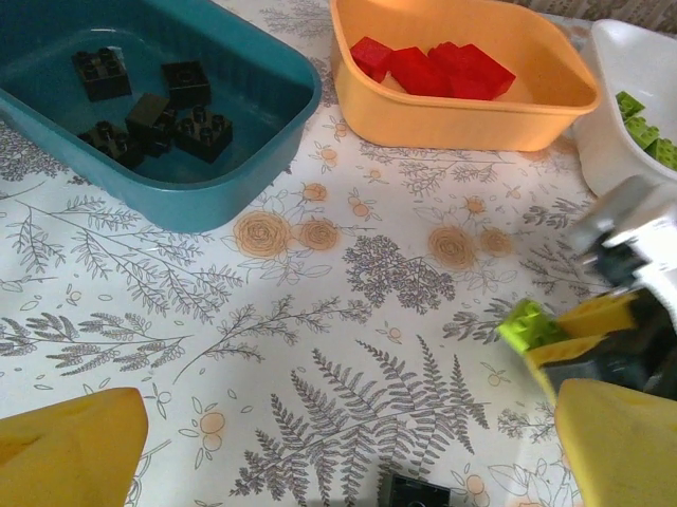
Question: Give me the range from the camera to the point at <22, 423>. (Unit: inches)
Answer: 2.9 in

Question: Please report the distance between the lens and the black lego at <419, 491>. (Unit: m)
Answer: 0.210 m

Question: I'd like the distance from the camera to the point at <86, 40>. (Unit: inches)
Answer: 13.8 in

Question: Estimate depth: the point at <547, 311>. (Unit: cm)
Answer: 31.4 cm

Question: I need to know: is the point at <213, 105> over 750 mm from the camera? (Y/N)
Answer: N

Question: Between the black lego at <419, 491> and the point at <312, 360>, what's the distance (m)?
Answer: 0.093 m

